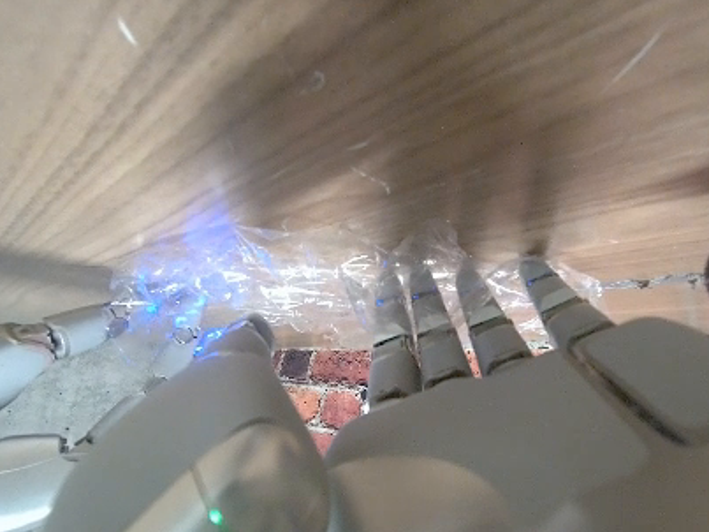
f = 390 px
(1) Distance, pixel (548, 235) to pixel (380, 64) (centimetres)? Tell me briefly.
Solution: The Euclidean distance from pixel (548, 235) to pixel (380, 64) measures 10.7 centimetres.
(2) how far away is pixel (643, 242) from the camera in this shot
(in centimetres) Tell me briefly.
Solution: The camera sees pixel (643, 242) at a depth of 15.4 centimetres.
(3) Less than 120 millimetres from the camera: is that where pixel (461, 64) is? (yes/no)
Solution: yes
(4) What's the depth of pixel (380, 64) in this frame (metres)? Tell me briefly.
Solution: The distance between the lens and pixel (380, 64) is 0.081 metres.
